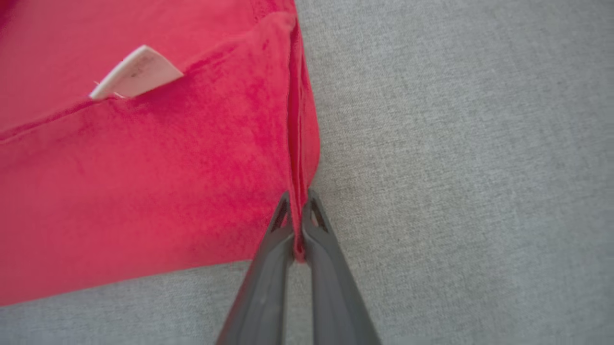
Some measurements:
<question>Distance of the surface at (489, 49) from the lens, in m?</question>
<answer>Around 0.117 m.</answer>
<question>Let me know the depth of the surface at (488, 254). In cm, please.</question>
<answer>It's 10.3 cm away.</answer>
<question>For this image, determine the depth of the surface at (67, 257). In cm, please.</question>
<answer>It's about 11.5 cm away.</answer>
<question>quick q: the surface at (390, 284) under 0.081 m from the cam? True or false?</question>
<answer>False</answer>
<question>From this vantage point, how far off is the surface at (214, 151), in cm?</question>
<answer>The surface at (214, 151) sits about 11.7 cm away.</answer>
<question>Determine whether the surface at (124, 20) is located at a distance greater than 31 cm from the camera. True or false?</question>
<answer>False</answer>
